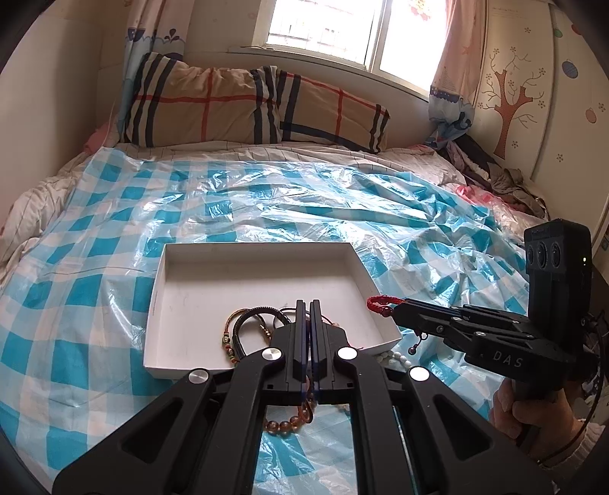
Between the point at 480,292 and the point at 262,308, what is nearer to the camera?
the point at 262,308

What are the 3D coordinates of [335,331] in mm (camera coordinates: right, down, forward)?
(14, 35, 95)

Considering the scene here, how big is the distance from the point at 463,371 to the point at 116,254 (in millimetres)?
543

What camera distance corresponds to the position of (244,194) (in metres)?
0.567

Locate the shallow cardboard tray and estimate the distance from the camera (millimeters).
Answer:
[153,300], 228 millimeters

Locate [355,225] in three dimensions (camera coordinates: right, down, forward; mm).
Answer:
(111, -48, 486)

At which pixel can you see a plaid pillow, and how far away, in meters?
(243, 106), 0.754 meters

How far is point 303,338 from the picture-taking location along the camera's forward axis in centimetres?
8.9

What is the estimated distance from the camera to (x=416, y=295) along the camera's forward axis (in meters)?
0.337

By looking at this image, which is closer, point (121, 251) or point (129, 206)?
point (121, 251)

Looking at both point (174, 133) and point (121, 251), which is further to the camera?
point (174, 133)

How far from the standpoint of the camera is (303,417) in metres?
0.187

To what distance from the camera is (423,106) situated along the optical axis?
113.4cm

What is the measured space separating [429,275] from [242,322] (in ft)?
1.029

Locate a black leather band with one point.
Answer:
(247,324)

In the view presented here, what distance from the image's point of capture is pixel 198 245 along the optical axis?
30.9cm

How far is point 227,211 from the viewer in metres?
0.461

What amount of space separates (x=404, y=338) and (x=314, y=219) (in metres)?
0.296

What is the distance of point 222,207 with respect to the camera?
1.527 feet

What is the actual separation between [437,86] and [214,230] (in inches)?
55.99
